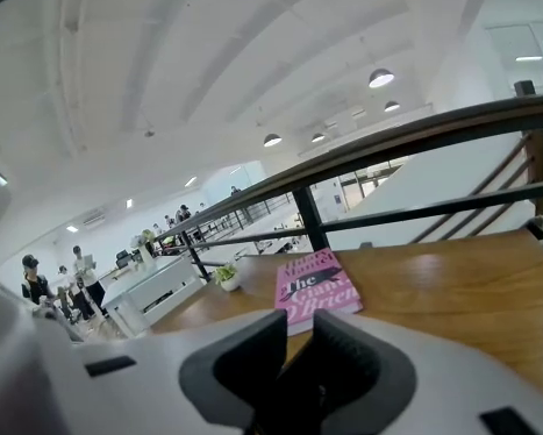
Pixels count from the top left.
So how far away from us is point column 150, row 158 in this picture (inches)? Maybe 146.5 in.
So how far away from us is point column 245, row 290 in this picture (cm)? That's 51.2 cm.
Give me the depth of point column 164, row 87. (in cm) 269.5 cm.
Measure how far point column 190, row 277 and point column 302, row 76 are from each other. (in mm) That's roughly 4693 mm.
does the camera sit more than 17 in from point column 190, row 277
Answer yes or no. yes
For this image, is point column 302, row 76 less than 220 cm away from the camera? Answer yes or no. no
